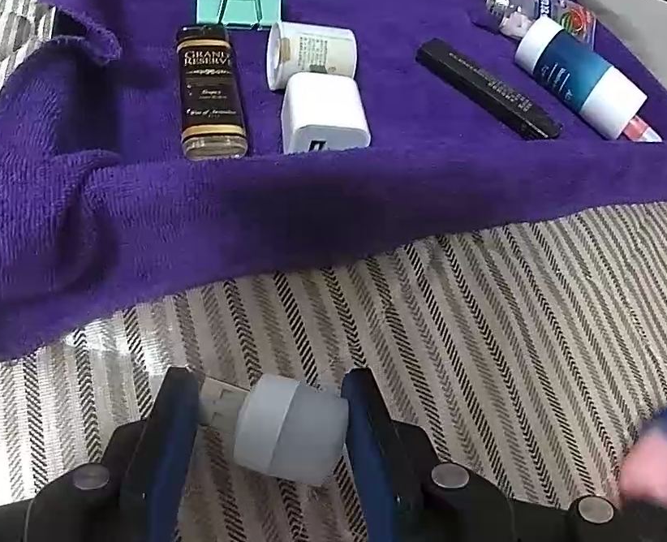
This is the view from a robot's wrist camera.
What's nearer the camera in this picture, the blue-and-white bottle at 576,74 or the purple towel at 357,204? The purple towel.
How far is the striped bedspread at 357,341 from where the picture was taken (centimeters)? 15.0 cm.
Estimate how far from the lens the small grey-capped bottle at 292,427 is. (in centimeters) 10.4 cm.
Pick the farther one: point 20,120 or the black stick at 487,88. The black stick at 487,88.
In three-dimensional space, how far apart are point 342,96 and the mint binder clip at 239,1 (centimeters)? 9.8 cm.
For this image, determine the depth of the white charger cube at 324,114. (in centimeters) 15.5 cm.
